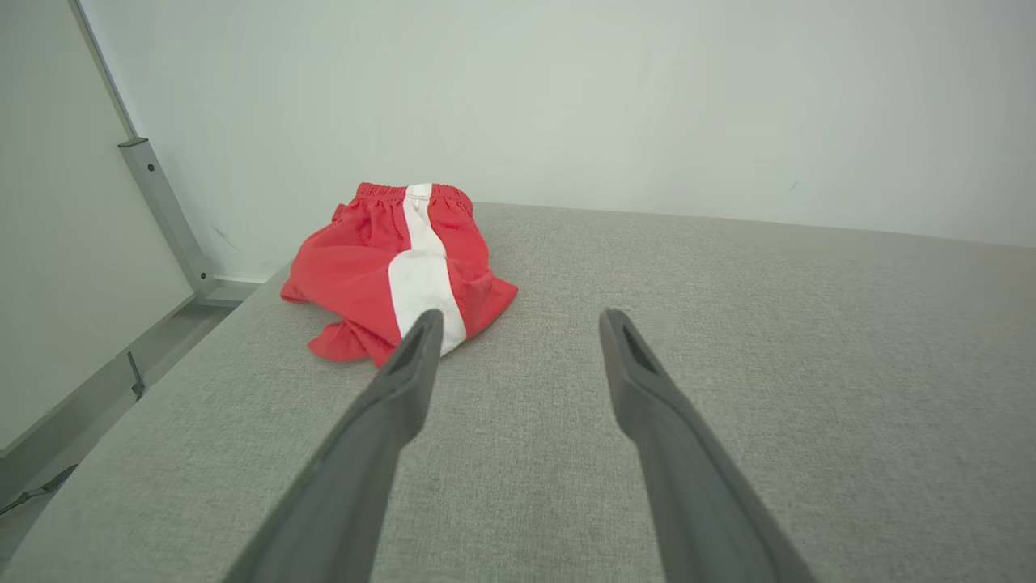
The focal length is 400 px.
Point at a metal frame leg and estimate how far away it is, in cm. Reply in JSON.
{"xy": [162, 210], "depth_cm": 67.7}
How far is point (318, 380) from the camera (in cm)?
24.9
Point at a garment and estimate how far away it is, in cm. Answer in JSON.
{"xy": [349, 259], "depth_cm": 27.9}
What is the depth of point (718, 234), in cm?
41.0
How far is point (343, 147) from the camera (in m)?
0.64
